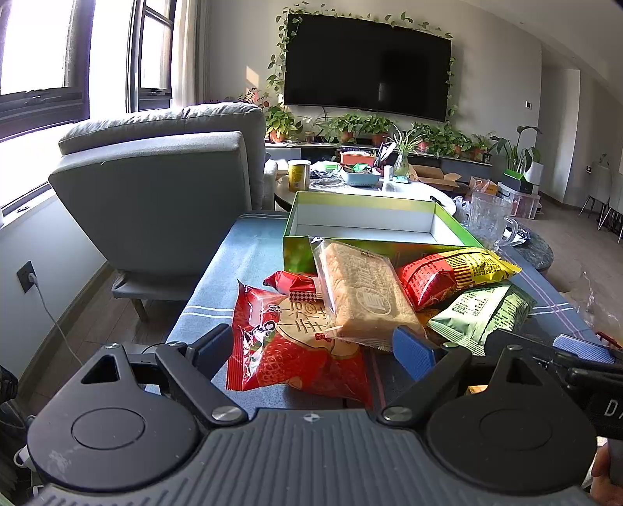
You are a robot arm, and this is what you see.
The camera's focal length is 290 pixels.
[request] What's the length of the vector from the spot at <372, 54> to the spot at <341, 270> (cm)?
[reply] Approximately 250 centimeters.
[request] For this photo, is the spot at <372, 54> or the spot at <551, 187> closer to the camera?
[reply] The spot at <372, 54>.
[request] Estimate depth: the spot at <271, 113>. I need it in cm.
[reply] Approximately 211 centimeters.
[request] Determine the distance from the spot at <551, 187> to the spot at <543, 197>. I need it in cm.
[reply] Approximately 21 centimeters.
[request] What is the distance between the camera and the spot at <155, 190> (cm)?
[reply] Approximately 56 centimeters.
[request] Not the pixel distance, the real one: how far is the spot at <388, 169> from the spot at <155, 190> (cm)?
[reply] Approximately 101 centimeters.
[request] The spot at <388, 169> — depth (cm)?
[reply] Approximately 125 centimeters.
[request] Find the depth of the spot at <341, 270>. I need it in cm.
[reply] Approximately 25 centimeters.
